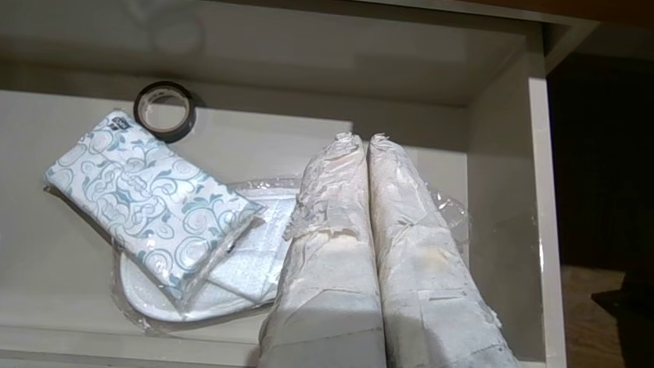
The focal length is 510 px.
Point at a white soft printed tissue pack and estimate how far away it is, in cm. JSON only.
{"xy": [170, 214], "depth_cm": 43.5}
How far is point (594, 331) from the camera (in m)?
0.87
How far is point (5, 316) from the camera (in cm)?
47.2
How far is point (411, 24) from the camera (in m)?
0.41
